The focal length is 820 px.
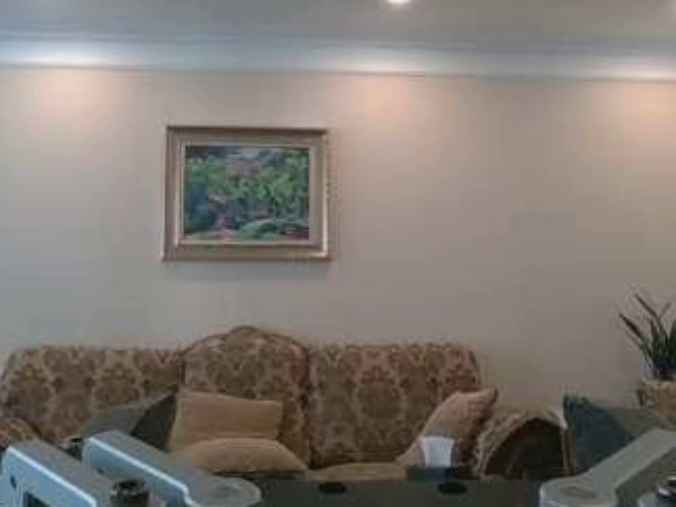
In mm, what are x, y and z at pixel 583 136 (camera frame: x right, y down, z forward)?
(1290, -615, 4291)

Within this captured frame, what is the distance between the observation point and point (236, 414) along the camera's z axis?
344.3 centimetres

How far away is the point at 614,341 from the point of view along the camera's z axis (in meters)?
4.127

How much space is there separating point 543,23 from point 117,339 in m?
2.606

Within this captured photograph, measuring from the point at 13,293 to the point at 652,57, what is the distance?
348.1cm

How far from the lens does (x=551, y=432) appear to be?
9.446ft

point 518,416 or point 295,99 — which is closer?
point 518,416

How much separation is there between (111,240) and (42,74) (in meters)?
0.900

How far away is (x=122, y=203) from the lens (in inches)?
153.80

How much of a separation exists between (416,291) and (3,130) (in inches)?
83.99

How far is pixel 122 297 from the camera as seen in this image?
12.591 feet

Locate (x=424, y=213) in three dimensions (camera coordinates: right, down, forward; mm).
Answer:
(434, -198, 4099)

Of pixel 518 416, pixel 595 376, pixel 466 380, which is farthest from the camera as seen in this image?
pixel 595 376

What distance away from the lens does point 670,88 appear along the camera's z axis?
14.495 ft

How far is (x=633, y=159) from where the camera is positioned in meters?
4.309

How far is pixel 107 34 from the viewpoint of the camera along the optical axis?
13.183 feet

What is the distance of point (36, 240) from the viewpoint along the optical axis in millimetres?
3825

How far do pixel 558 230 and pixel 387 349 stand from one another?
1168 millimetres

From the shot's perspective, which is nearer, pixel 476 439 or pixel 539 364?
pixel 476 439

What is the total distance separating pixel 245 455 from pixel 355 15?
2191mm

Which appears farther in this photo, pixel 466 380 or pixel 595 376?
pixel 595 376

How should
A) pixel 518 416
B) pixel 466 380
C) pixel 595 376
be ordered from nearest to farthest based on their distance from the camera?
pixel 518 416
pixel 466 380
pixel 595 376

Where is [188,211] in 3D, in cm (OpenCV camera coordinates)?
(-71.4, -20.1, 394.1)
